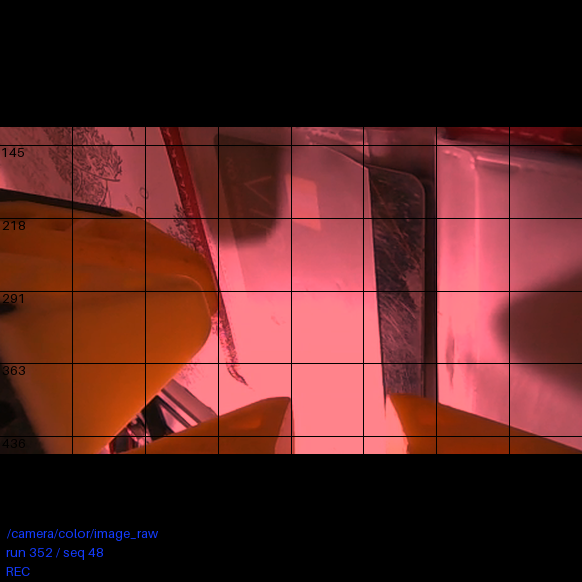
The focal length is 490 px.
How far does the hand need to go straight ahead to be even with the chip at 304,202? ~1.2 inches
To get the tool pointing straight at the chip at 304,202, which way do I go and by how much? 0.3 inches left and 1.3 inches up
